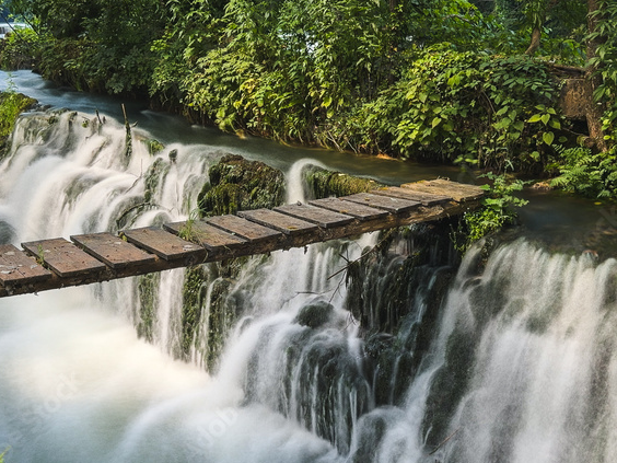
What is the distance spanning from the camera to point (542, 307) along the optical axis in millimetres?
5553

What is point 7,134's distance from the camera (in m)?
12.3

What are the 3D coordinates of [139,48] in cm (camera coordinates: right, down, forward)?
(-308, -332, 1376)

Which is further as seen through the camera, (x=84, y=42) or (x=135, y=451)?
(x=84, y=42)

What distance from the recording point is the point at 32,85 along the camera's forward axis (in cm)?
1568

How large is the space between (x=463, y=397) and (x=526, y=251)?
1232mm

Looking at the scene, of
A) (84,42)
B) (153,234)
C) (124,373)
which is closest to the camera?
(153,234)

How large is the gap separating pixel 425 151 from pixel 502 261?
3002 millimetres

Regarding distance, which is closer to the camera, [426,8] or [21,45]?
[426,8]

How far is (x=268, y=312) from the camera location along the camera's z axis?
7425 millimetres

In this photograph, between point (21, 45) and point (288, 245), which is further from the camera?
point (21, 45)

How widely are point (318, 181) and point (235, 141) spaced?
3.25 metres

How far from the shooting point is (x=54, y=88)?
50.7 feet

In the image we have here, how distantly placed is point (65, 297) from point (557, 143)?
631cm

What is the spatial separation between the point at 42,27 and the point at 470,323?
13528mm

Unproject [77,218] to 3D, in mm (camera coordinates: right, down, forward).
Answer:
(-3032, -170, 9819)

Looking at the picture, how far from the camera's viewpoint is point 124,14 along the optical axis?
46.6ft

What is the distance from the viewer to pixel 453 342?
5.92 metres

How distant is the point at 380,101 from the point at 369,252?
2.71 meters

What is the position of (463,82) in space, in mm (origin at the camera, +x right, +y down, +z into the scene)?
(1634, -1568, 8028)

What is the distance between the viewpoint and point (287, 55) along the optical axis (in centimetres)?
1035

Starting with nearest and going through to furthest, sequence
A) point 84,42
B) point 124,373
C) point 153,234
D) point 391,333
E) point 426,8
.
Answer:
point 153,234, point 391,333, point 124,373, point 426,8, point 84,42

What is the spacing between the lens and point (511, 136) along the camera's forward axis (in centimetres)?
763
